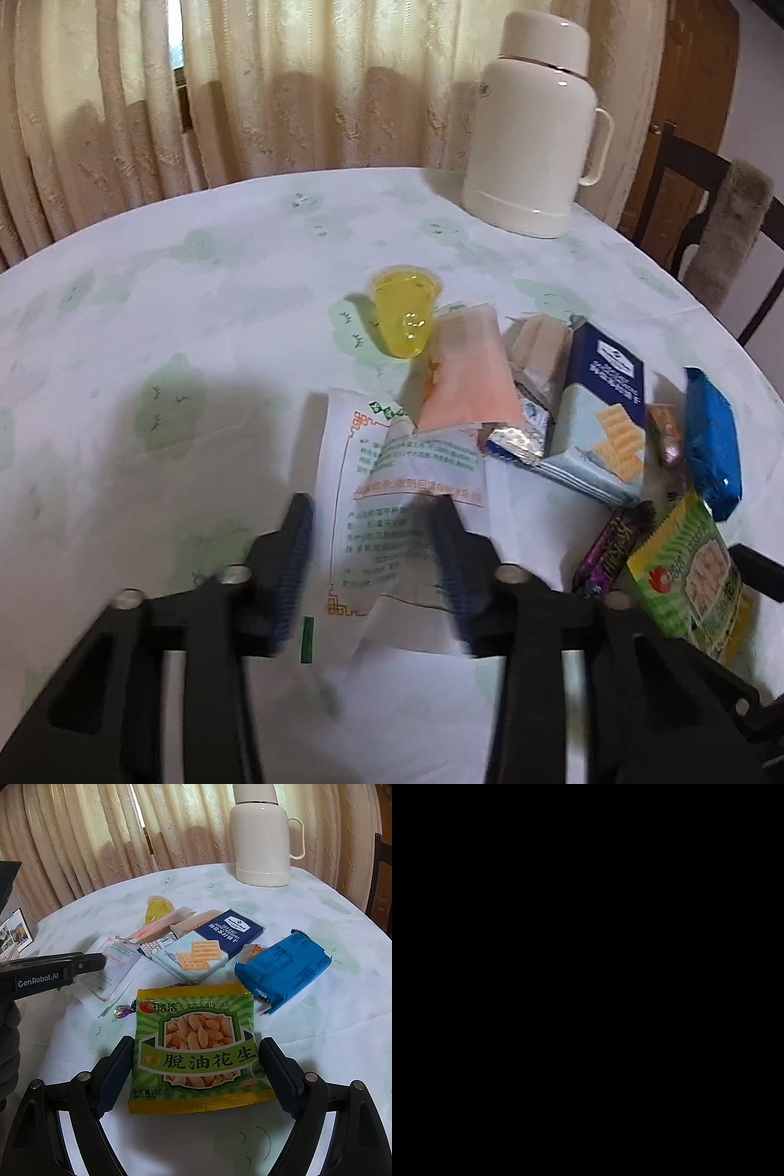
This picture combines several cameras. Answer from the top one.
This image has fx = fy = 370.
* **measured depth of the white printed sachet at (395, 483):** 14.1cm.
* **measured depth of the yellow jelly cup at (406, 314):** 20.2cm.
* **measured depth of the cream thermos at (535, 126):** 25.7cm.
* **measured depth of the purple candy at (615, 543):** 13.1cm.
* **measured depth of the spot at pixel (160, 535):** 12.9cm.
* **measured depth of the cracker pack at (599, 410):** 16.8cm.
